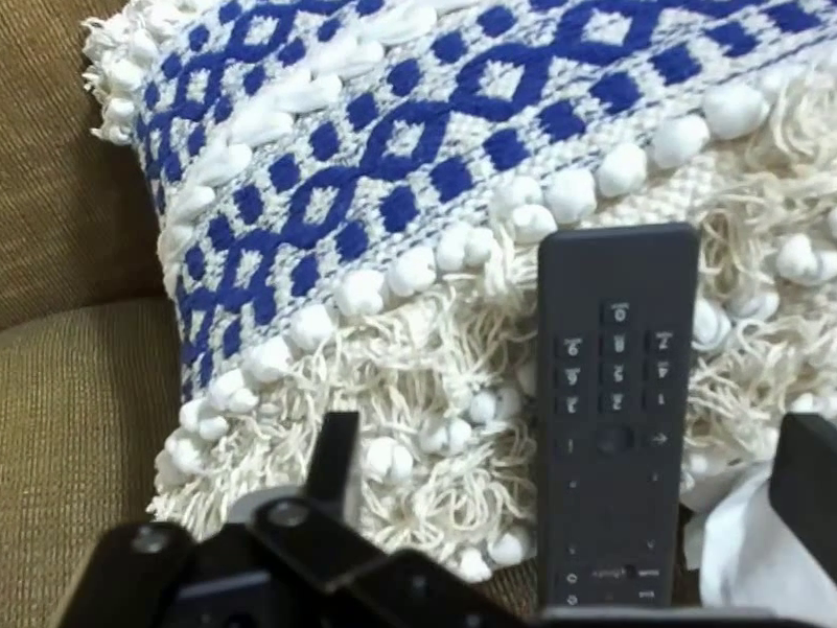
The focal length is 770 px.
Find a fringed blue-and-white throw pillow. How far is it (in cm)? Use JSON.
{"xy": [382, 126], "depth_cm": 30.6}
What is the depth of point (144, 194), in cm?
57.1
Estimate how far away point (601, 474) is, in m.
0.24
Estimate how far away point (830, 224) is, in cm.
23.3
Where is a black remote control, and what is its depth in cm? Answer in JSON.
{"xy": [614, 270], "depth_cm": 21.4}
